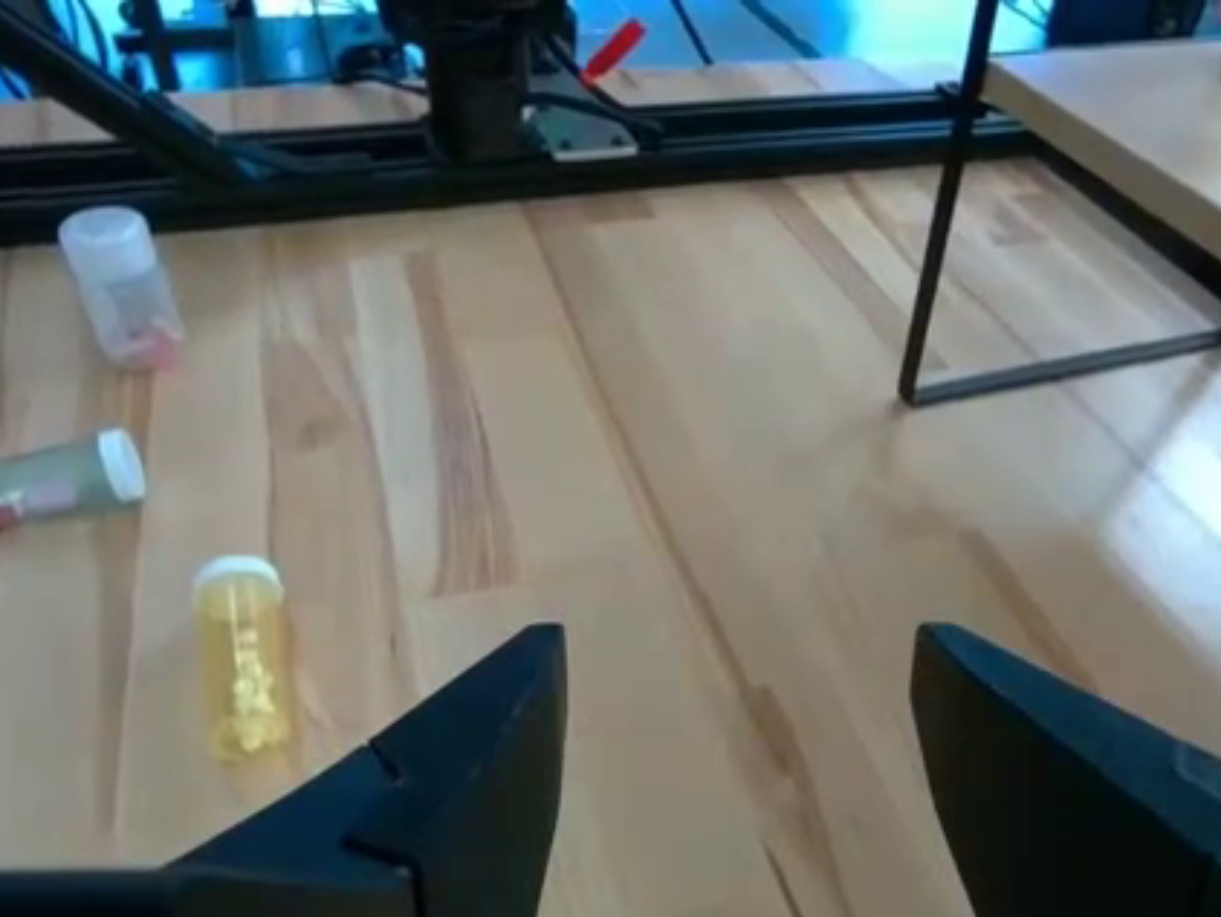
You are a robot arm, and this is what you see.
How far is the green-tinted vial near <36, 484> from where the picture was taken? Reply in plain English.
The green-tinted vial near <36, 484> appears at a camera distance of 33.1 centimetres.
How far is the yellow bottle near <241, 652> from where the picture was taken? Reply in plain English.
The yellow bottle near <241, 652> appears at a camera distance of 29.6 centimetres.
